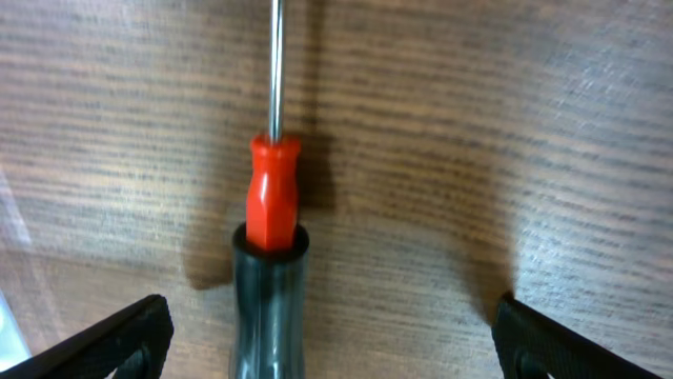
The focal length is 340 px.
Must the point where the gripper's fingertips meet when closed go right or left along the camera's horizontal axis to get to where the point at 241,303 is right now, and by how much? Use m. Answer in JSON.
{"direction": "left", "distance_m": 0.022}

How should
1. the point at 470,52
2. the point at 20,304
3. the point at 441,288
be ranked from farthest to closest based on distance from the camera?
the point at 20,304
the point at 441,288
the point at 470,52

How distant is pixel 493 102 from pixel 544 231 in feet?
0.120

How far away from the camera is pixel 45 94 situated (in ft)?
0.262

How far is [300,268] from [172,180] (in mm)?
40

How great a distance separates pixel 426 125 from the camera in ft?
0.247

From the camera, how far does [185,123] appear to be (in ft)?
0.263

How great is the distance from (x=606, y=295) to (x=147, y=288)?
134 millimetres

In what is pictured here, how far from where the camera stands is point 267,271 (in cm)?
7.6

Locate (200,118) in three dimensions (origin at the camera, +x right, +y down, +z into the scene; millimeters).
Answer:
(-31, -16, 79)

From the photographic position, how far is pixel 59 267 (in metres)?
0.106

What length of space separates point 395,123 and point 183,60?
0.158 ft

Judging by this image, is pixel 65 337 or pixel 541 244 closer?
pixel 541 244

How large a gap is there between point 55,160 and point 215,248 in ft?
0.154

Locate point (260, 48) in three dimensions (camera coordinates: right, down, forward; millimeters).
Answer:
(-15, -29, 71)

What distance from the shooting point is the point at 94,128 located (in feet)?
0.272

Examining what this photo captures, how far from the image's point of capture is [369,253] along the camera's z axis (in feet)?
0.303

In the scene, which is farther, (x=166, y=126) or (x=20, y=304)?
(x=20, y=304)

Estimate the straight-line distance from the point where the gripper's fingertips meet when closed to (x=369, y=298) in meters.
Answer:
0.012

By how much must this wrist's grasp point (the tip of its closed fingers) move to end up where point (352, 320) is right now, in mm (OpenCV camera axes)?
(6, 6, 10)

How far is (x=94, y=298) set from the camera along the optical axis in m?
0.112

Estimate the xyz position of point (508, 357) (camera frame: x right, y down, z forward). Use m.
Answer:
(0.045, 0.044, 0.087)

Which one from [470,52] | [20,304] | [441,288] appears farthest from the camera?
[20,304]

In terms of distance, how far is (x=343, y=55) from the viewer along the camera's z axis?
7.0 cm

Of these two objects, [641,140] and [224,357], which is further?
[224,357]

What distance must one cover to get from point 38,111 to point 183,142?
36 millimetres

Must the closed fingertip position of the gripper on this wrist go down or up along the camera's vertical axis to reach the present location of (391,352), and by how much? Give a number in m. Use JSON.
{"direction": "down", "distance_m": 0.018}
